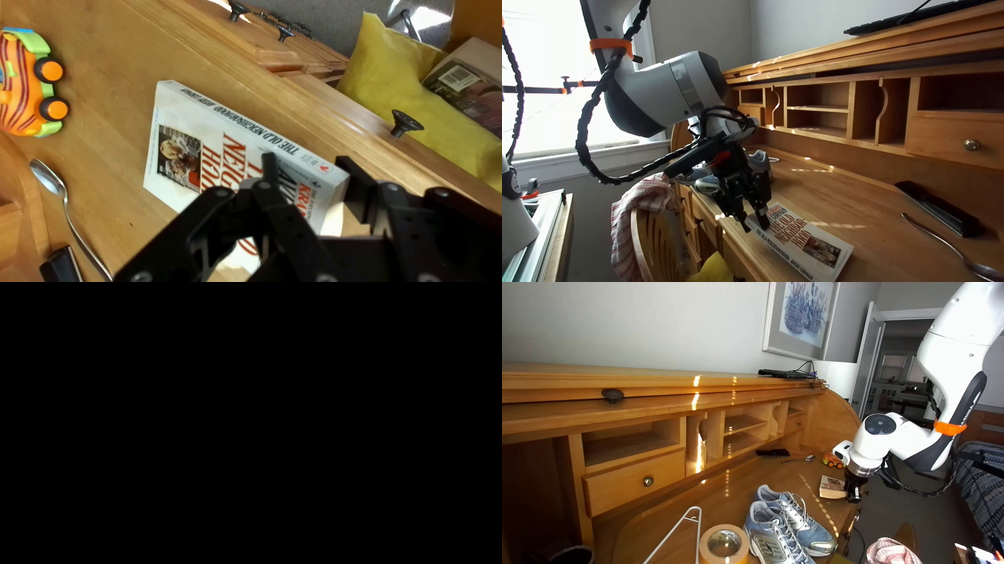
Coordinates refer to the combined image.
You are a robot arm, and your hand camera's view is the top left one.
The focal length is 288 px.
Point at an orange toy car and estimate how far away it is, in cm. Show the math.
Position in the image: (27, 86)
Edge pixels: (34, 31), (34, 136)
Size in the image = 136 - 31 = 105 px
Physical size ≈ 11.8 cm
Depth = focal length * physical size / size in the image = 288 * 11.8 / 105 = 32.4 cm
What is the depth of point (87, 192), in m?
0.37
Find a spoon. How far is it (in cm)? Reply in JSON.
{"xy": [48, 178], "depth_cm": 38.1}
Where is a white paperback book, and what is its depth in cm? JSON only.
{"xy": [213, 131], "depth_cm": 19.3}
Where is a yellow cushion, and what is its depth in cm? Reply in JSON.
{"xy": [411, 94], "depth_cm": 40.5}
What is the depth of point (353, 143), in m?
0.20
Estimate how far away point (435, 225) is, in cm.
11.4
